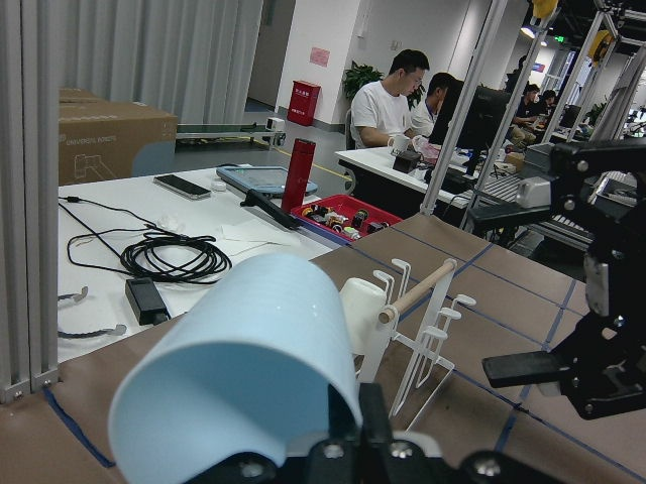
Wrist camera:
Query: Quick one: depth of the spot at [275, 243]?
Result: Approximately 47.5in.
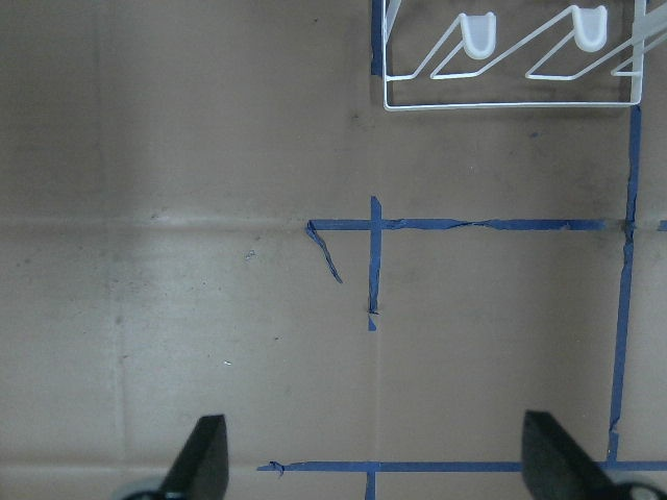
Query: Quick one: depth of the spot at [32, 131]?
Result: Approximately 17.5in.
